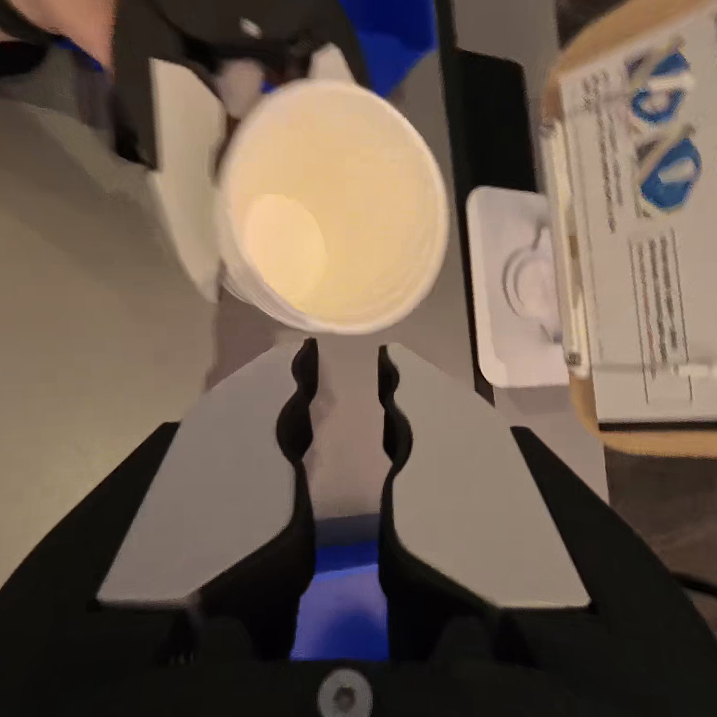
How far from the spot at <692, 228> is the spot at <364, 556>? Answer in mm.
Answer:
roughly 344 mm
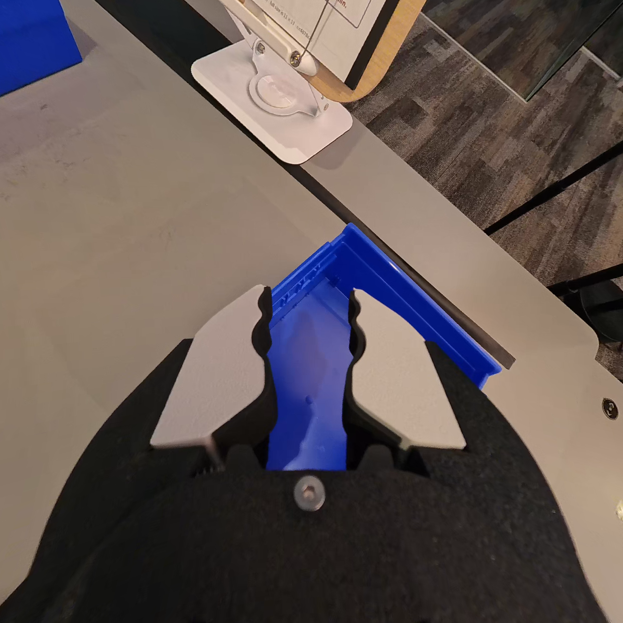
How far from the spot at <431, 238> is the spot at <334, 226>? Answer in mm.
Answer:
roughly 164 mm
